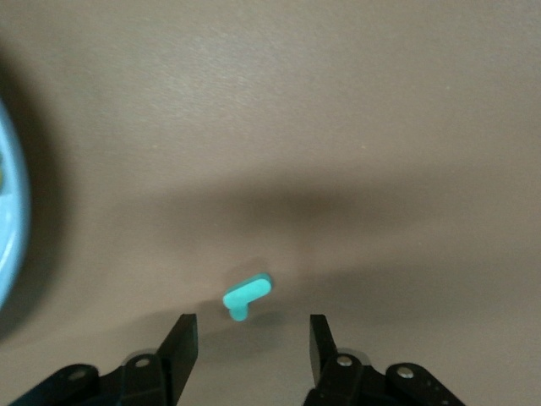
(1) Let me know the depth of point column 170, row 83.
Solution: 5.9 in.
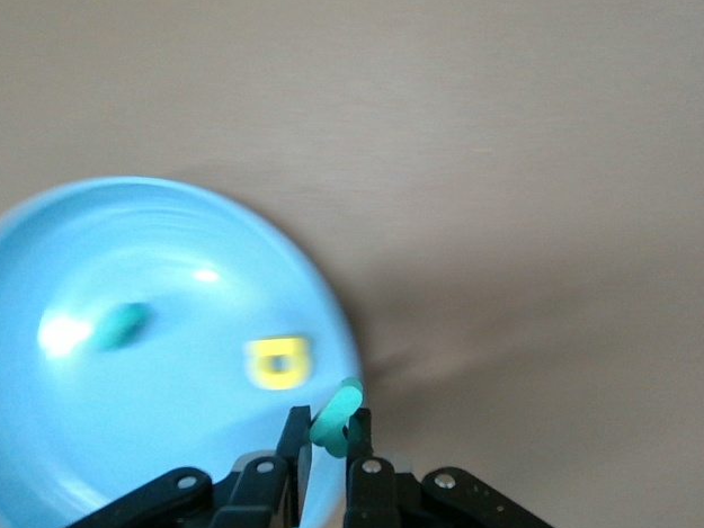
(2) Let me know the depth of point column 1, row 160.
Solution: 8.7 in.
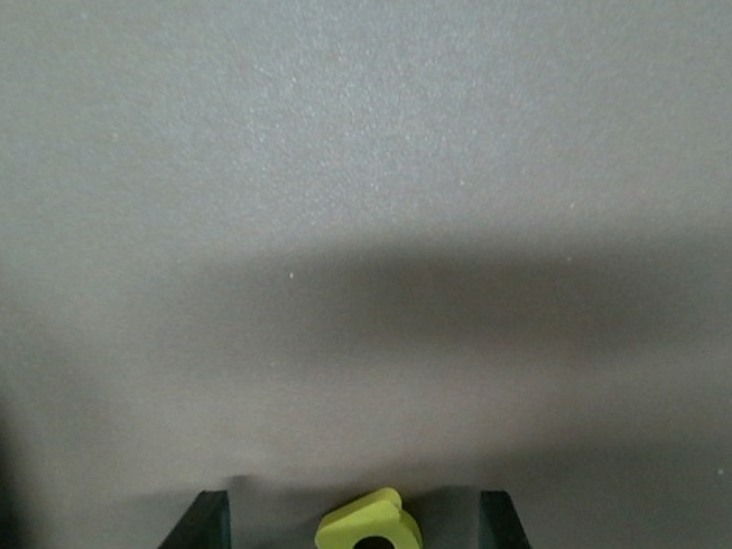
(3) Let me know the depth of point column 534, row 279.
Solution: 5.8 in.
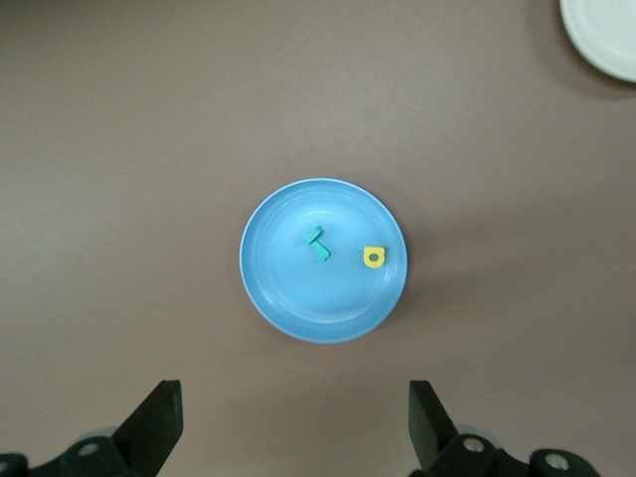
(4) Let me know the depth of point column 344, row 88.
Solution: 17.2 in.
